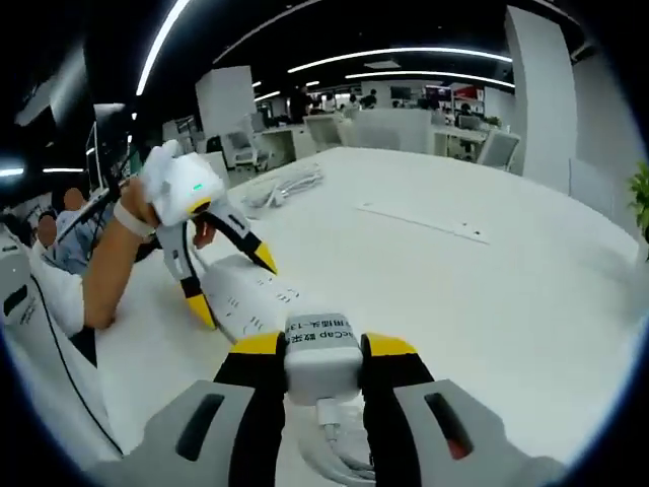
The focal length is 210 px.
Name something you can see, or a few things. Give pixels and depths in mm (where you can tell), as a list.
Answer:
- white charger [322,355]: 82 mm
- white cable [330,451]
- power strip [259,299]: 220 mm

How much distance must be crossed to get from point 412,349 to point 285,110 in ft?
17.83

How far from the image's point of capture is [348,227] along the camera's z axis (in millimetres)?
377

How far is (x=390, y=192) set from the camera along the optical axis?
486 mm

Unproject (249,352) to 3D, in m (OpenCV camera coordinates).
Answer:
(-0.032, 0.049, 0.081)

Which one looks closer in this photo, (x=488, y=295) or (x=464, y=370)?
(x=464, y=370)

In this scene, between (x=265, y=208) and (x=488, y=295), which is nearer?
(x=488, y=295)

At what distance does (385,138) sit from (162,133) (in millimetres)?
5340

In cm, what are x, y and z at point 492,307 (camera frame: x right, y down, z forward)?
(20.4, 8.0, 19.1)

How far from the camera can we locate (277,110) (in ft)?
14.41

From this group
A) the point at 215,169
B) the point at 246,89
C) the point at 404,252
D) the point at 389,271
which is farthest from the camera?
the point at 246,89

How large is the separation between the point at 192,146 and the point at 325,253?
17.483 ft

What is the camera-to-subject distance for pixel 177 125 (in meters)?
3.73

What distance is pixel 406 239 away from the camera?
327 mm

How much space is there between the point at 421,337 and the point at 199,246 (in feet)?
0.96

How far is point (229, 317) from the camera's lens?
8.30 inches

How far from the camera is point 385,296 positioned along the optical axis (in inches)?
9.49

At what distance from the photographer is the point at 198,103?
3419 mm
